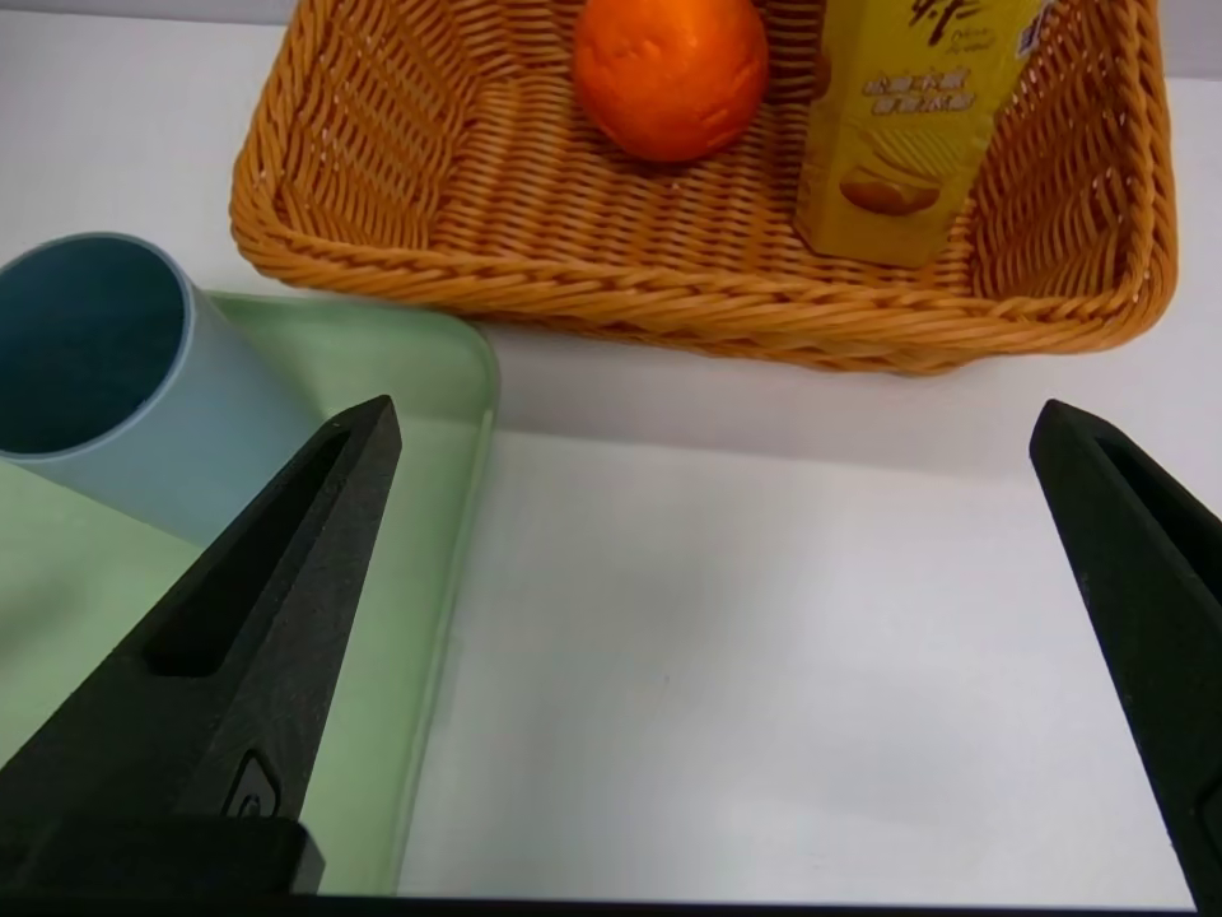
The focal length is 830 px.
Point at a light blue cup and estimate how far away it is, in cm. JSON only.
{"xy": [110, 390], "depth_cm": 27.7}
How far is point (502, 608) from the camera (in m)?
0.30
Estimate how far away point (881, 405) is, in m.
0.33
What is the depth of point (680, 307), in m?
0.25
